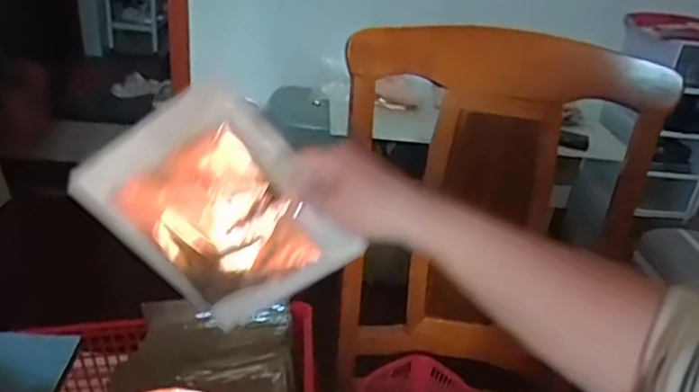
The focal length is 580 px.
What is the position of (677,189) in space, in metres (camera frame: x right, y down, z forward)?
(1.275, -0.026, 2.263)

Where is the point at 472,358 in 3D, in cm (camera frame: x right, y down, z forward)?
(19.7, 26.0, 93.2)

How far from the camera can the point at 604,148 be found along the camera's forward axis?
1.954 metres

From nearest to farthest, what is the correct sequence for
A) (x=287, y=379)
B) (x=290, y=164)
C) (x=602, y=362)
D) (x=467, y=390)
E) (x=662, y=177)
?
(x=602, y=362) → (x=290, y=164) → (x=287, y=379) → (x=467, y=390) → (x=662, y=177)

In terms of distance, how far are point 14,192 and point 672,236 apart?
2388mm

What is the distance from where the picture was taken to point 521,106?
84.7cm

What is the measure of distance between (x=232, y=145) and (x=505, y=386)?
0.665 metres

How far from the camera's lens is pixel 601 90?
0.852 meters

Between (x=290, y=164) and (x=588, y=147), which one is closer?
(x=290, y=164)

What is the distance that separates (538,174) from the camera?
3.489 ft

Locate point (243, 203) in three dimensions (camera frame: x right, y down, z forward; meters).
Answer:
(-0.089, 0.006, 0.487)

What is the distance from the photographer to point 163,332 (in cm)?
83.9

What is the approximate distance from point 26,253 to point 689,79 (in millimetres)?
2702

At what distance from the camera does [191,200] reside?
49.2cm

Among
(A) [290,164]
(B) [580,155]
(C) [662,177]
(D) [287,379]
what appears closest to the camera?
(A) [290,164]

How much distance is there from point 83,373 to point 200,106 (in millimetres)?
631

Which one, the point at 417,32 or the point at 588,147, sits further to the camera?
the point at 588,147

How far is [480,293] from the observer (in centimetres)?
43.2

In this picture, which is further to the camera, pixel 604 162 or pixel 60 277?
pixel 60 277

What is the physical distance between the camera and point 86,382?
0.907 metres

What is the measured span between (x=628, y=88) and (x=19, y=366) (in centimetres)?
85.7

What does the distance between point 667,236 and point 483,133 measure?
2.874 feet

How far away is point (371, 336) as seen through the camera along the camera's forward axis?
936 millimetres
